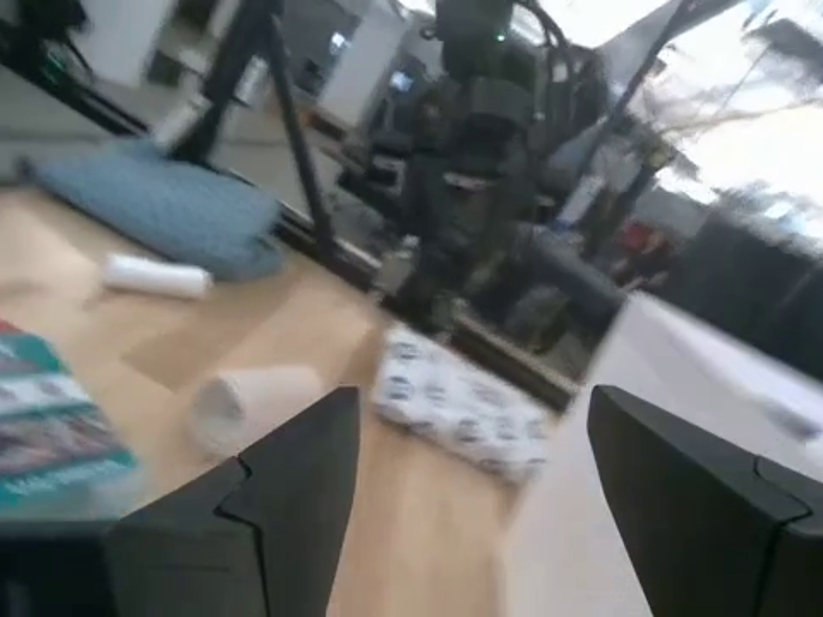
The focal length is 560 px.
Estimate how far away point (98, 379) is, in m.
0.342
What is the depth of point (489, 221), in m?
0.502
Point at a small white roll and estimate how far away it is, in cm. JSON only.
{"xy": [134, 273], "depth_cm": 43.6}
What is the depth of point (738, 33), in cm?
365.1
